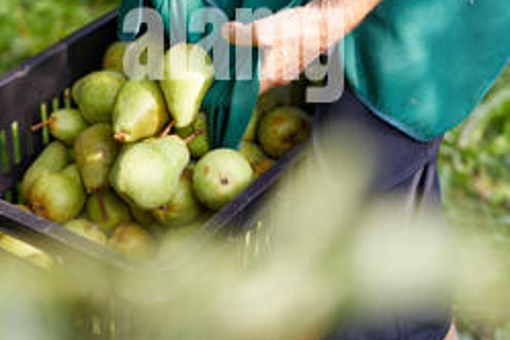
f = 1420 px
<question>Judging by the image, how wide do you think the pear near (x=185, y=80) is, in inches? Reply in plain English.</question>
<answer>The pear near (x=185, y=80) is roughly 2.2 in across.</answer>
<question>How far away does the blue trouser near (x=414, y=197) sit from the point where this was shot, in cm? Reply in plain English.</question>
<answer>The z-distance from the camera to the blue trouser near (x=414, y=197) is 178.8 cm.</answer>
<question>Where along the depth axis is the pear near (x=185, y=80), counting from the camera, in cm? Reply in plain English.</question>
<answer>The z-distance from the camera to the pear near (x=185, y=80) is 169.1 cm.</answer>
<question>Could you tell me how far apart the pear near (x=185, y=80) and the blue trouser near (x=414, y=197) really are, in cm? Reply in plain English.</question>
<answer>The straight-line distance between the pear near (x=185, y=80) and the blue trouser near (x=414, y=197) is 33.5 cm.</answer>
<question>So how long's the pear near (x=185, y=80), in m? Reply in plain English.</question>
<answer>At full length, the pear near (x=185, y=80) measures close to 0.098 m.</answer>
